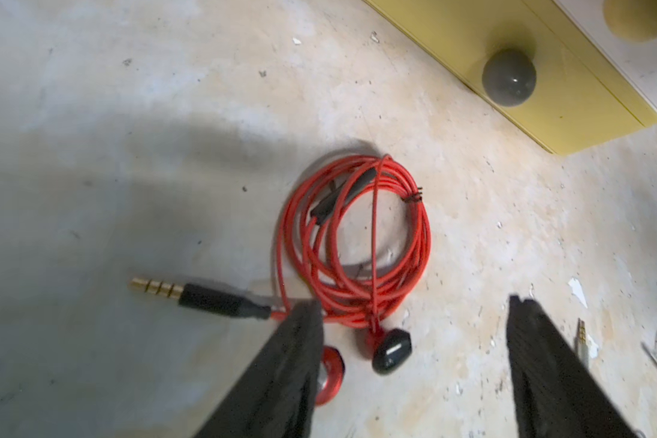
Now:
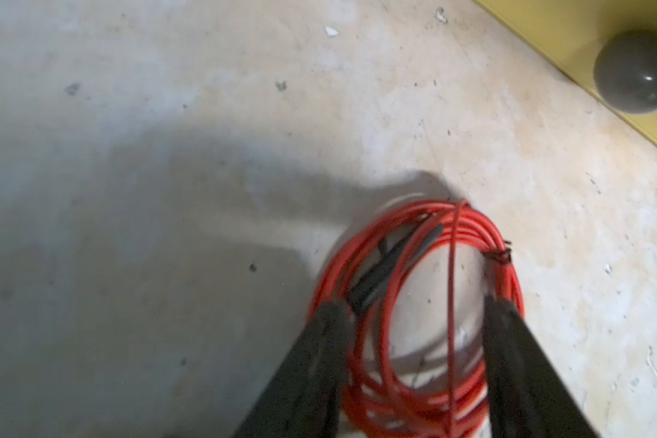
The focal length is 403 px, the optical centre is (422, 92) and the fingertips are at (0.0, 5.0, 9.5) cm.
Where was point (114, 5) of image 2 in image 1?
[153, 11]
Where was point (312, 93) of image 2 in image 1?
[283, 81]
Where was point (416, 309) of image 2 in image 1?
[356, 232]
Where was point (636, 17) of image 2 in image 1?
[508, 41]
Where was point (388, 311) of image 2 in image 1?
[335, 226]
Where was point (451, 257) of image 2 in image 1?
[380, 197]
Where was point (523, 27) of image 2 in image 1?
[434, 49]
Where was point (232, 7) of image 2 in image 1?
[229, 19]
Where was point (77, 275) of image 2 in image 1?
[132, 177]
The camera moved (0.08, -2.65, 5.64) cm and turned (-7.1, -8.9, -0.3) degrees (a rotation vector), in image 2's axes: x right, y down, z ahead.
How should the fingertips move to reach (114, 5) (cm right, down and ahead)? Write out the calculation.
Match in image 1: (153, 11)
Lens distortion: small
Without the rotation = (153, 11) rotated by (7.1, 8.9, 0.3) degrees = (229, -34)
Shift in x = 229 - 114 = 115 px
Pixels from centre = 229 - 422 = -193 px
Depth = (focal length · move right - pixels from centre · move ahead) / shift = (403 · 0.08 - (-193) · 5.64) / 115 = (32.24 - (-1088.52)) / 115 = 1120.76 / 115 = 9.7 cm
Right of the camera = (x - centre x) · depth / focal length = (114 - 422) · 9.7 / 403 = -7.4 cm
Down from the camera = (y - centre y) · depth / focal length = (5 - 92) · 9.7 / 403 = -2.1 cm
From the fingertips = (right, down, depth) - fingertips = (-7.4, -2.1, 9.7) - (0.0, 5.0, 9.5) = (-7.4, -7.1, 0.2) cm
Between the fingers? no
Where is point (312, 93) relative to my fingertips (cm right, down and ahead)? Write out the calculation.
Match in image 1: (283, 81)
Lens distortion: small
Without the rotation = (283, 81) rotated by (7.1, 8.9, 0.3) degrees = (349, 31)
Shift in y = 31 - 93 = -62 px
Pixels from centre = 31 - 92 = -61 px
Depth = (focal length · move down - pixels from centre · move ahead) / shift = (403 · (-2.65) - (-61) · 5.64) / (-62) = (-1067.95 - (-344.04)) / (-62) = -723.91 / (-62) = 11.7 cm
Right of the camera = (x - centre x) · depth / focal length = (312 - 422) · 11.7 / 403 = -3.2 cm
Down from the camera = (y - centre y) · depth / focal length = (93 - 92) · 11.7 / 403 = 0.0 cm
From the fingertips = (right, down, depth) - fingertips = (-3.2, 0.0, 11.7) - (0.0, 5.0, 9.5) = (-3.2, -5.0, 2.2) cm
Between the fingers? no
